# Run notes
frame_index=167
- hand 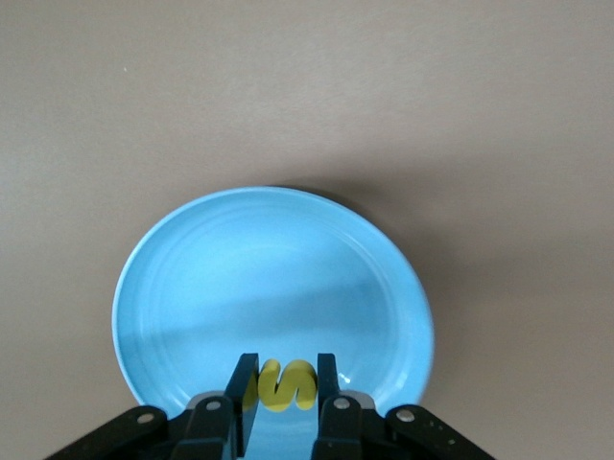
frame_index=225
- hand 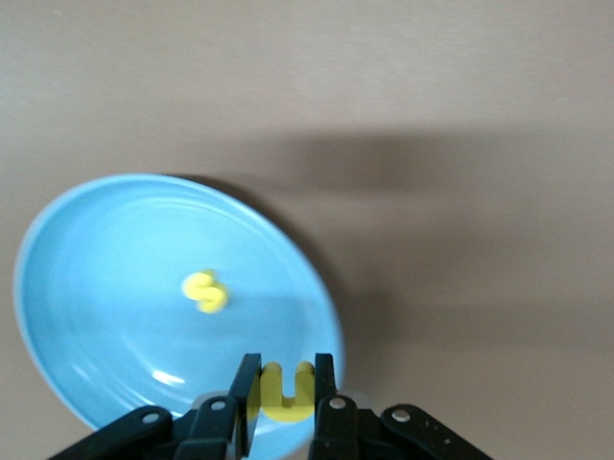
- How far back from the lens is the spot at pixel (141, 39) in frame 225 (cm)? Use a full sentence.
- The distance from the camera to the spot at pixel (141, 39) in frame 225 comes out to 18.9cm.
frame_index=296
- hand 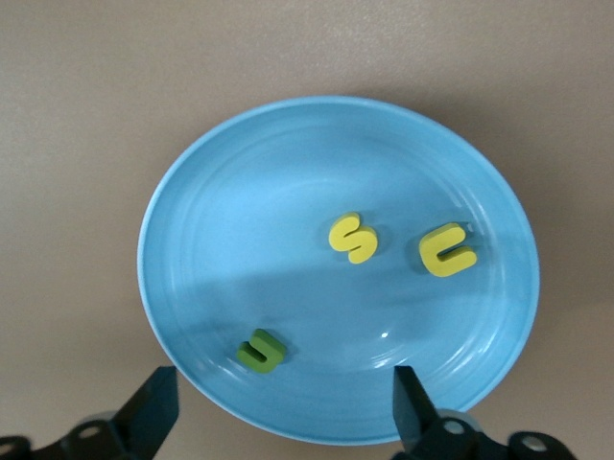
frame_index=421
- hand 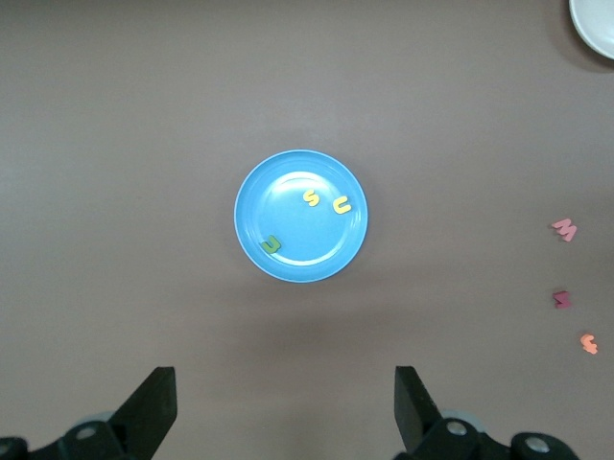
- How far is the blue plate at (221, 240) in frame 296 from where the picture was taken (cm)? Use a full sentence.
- The camera is separated from the blue plate at (221, 240) in frame 296 by 20.0cm.
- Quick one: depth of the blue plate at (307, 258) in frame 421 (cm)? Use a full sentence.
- The blue plate at (307, 258) in frame 421 sits 57.5cm from the camera.
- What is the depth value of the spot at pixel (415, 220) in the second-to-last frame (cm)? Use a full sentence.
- Looking through the camera, the spot at pixel (415, 220) in the second-to-last frame is about 18.3cm away.
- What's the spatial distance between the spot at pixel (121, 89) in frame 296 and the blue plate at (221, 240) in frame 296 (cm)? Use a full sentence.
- Measured in 3D, the distance from the spot at pixel (121, 89) in frame 296 to the blue plate at (221, 240) in frame 296 is 9.0cm.
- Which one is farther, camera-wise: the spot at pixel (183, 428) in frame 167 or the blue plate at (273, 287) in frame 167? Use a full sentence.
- Seen from the camera, of the spot at pixel (183, 428) in frame 167 and the blue plate at (273, 287) in frame 167 the further one is the blue plate at (273, 287) in frame 167.
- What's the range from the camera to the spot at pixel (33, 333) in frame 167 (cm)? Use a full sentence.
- The distance between the lens and the spot at pixel (33, 333) in frame 167 is 27.0cm.
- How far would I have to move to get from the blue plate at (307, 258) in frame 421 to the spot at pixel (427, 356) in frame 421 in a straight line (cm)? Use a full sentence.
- The blue plate at (307, 258) in frame 421 and the spot at pixel (427, 356) in frame 421 sit about 25.1cm from each other.
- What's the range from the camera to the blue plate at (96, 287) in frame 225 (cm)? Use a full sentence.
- The distance between the lens and the blue plate at (96, 287) in frame 225 is 23.5cm.
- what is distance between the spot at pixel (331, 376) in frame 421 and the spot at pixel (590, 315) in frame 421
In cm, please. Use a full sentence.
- The distance from the spot at pixel (331, 376) in frame 421 to the spot at pixel (590, 315) in frame 421 is 42.1cm.
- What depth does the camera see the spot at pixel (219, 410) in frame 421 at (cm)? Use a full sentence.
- The estimated depth of the spot at pixel (219, 410) in frame 421 from the camera is 61.7cm.
